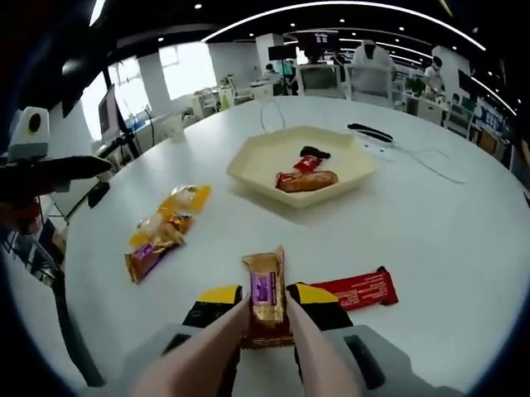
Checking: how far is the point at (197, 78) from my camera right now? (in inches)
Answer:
I'd estimate 149.8 in.
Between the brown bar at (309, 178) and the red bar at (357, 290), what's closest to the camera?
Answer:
The red bar, by the look of it.
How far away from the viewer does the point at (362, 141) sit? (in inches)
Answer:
Somewhere near 12.2 in.
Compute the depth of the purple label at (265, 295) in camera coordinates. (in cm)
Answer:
10.7 cm.
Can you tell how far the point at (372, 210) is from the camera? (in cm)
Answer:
That's 17.8 cm.
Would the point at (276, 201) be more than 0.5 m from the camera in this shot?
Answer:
no
